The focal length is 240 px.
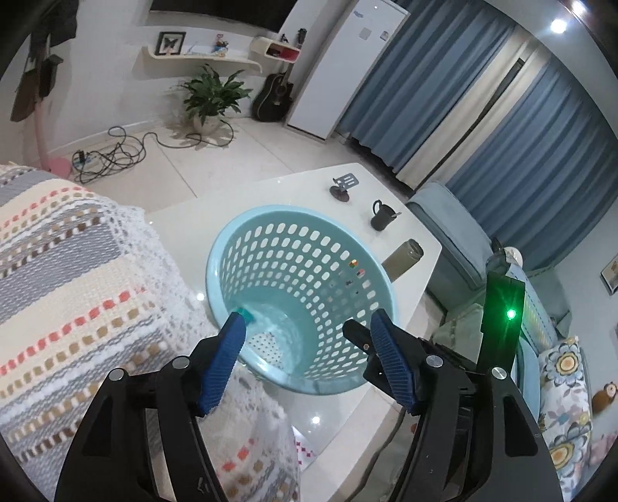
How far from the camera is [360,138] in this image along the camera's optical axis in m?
2.372

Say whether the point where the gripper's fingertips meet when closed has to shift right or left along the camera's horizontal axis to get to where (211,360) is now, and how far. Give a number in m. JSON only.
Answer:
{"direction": "left", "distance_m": 0.036}

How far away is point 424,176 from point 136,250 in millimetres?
2534

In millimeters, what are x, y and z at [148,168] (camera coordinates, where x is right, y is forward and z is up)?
(-938, 1093, 506)

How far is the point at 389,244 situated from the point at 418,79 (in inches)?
80.43

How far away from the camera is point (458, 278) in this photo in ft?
4.266

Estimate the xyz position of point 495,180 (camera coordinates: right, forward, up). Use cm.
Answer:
(181.3, 169.7, 72.8)

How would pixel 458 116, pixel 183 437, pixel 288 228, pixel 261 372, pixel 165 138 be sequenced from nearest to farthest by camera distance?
pixel 183 437 → pixel 261 372 → pixel 288 228 → pixel 165 138 → pixel 458 116

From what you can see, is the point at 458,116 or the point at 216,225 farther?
the point at 458,116

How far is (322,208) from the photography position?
0.852 metres

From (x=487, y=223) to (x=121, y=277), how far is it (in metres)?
2.678

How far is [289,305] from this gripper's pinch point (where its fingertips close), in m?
0.394

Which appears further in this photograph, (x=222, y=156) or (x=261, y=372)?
(x=222, y=156)

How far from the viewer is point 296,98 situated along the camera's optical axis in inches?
82.44

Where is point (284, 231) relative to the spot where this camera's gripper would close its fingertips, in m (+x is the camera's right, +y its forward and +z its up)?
(-0.040, 0.256, 0.074)

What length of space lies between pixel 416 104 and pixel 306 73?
1.168 m

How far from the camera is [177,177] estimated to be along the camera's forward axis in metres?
1.167

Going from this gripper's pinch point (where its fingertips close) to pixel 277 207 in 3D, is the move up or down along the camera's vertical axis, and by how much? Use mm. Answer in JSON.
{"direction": "up", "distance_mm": 106}

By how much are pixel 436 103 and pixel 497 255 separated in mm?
1533

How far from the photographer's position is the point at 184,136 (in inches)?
55.11

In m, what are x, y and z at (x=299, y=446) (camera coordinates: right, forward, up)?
(-0.017, 0.348, -0.366)

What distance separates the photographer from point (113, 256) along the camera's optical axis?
0.415ft

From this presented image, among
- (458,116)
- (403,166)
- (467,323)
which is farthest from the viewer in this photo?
(403,166)

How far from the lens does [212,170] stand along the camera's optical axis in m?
1.331

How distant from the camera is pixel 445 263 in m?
1.319

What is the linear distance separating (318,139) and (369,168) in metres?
0.633

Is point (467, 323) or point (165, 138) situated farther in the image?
point (165, 138)
